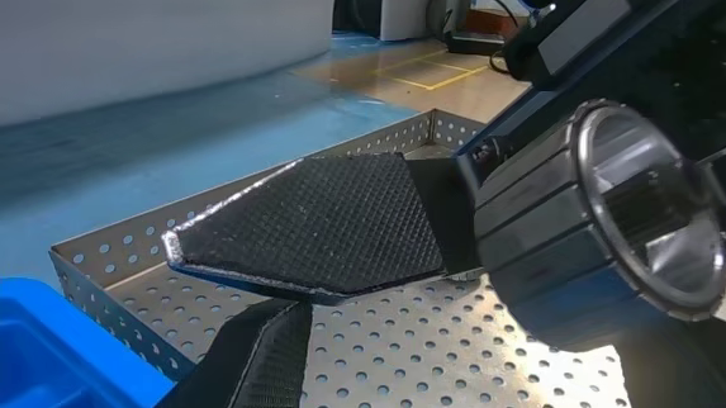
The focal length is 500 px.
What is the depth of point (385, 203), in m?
0.097
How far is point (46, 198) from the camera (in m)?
0.376
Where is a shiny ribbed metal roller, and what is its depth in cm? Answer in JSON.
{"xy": [598, 232], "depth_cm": 6.4}
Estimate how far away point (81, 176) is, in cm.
41.0
